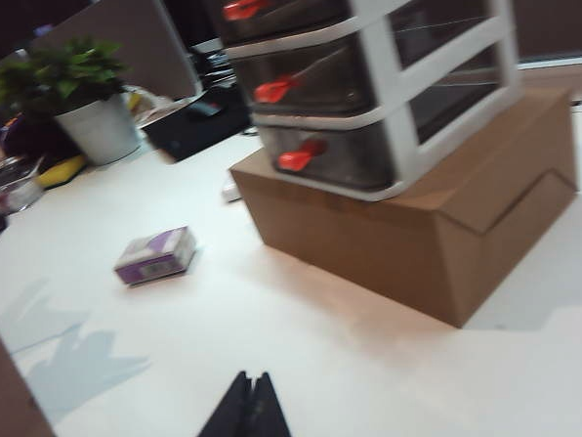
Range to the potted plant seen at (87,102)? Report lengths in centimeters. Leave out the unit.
94.0
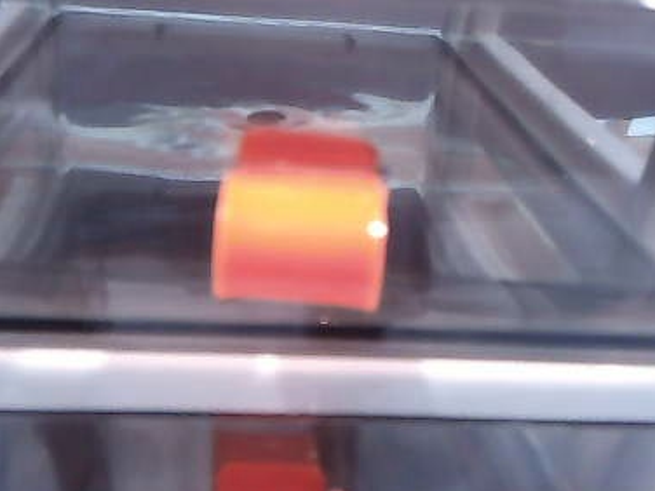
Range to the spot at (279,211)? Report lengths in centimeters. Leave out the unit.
7.9
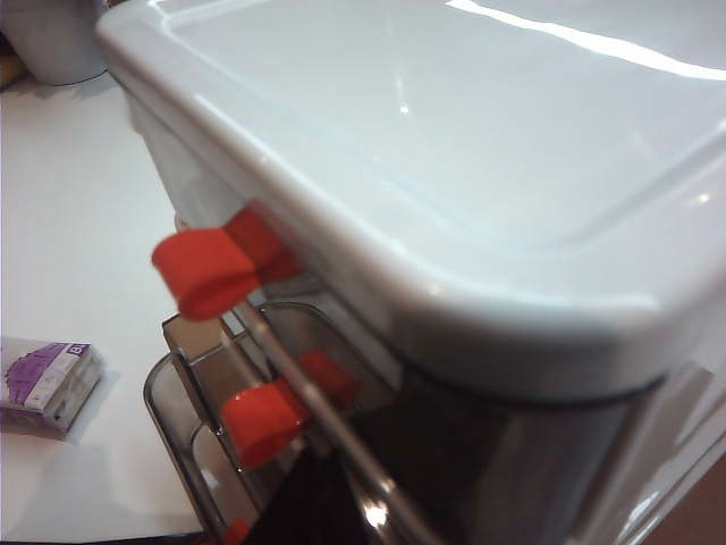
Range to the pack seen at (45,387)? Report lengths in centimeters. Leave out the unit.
31.1
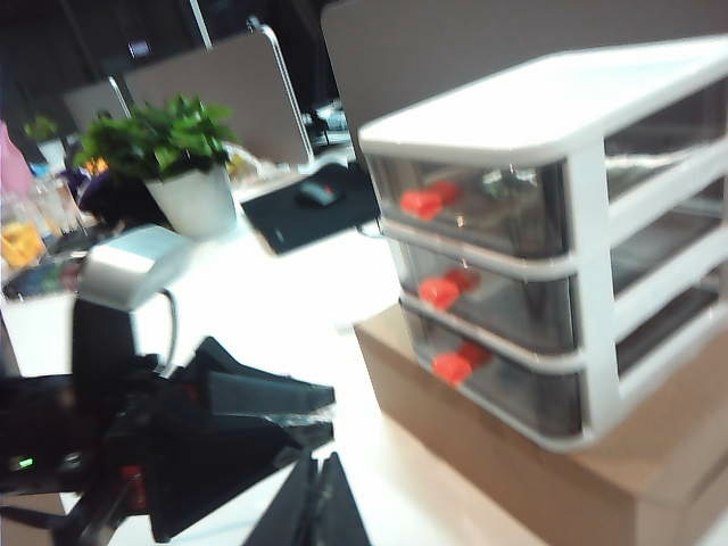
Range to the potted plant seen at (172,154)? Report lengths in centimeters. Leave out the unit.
89.5
